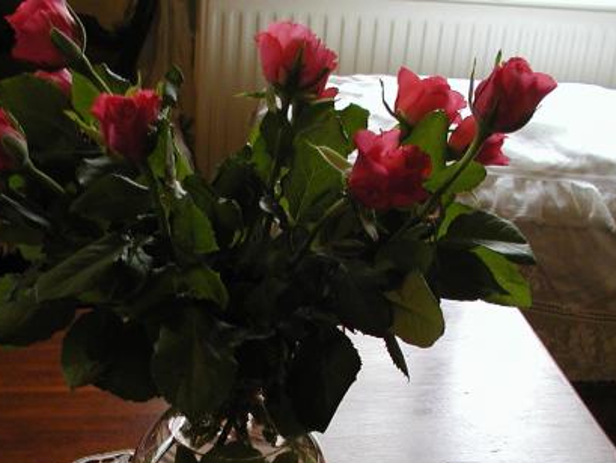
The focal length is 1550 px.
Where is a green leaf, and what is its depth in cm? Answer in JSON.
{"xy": [193, 364], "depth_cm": 91.5}
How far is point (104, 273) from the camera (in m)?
0.900
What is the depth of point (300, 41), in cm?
92.1
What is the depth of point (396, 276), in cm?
93.1
